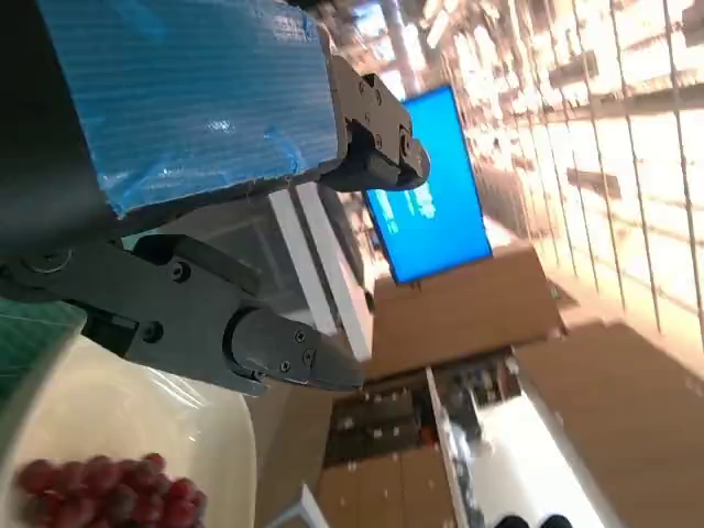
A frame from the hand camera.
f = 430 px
Distance of the plate at column 220, row 424 from the lens?
(A) 0.6 ft
(B) 2.8 ft
(C) 0.3 ft
(D) 1.3 ft
Answer:
(D)
Which sits in front relative to the camera, the spot at pixel column 436, row 100 or the grapes at column 105, row 490?
(A) the spot at pixel column 436, row 100
(B) the grapes at column 105, row 490
Answer:
(B)
how about the spot at pixel column 414, row 123, is it farther than 2.7 ft from the camera
(A) No
(B) Yes
Answer:
(B)
Please compute the straight-line distance between the grapes at column 105, row 490 and the spot at pixel column 326, row 235.
(A) 2.1 ft
(B) 1.3 ft
(C) 3.4 ft
Answer:
(C)
Please report the distance between the lens and the spot at pixel column 452, row 178.
(A) 4.4 ft
(B) 2.9 ft
Answer:
(A)
Based on this photo, what's the distance between the plate at column 220, row 424 and the spot at pixel column 414, row 123?
(A) 5.7 ft
(B) 3.6 ft
(C) 2.3 ft
Answer:
(B)
